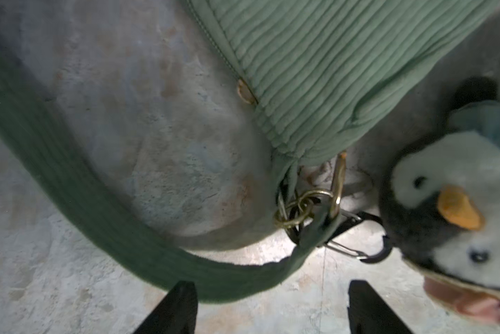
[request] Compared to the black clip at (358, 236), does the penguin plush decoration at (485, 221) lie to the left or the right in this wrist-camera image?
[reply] right
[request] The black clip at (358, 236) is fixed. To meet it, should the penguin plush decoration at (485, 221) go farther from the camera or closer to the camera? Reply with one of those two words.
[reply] farther
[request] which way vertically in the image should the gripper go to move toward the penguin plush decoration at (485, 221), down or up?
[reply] up
